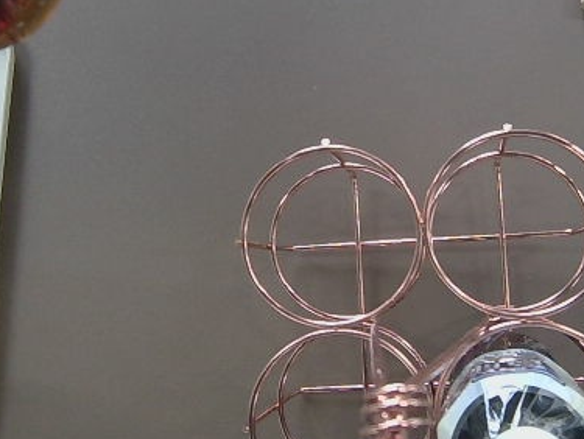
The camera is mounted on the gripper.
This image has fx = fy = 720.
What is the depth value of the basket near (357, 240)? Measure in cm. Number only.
45.7
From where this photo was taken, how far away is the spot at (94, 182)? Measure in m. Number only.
0.489
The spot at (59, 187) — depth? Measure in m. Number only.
0.492
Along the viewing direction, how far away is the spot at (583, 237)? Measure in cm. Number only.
44.1
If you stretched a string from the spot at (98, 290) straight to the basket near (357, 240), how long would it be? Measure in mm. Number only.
171
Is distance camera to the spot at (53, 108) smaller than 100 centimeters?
Yes
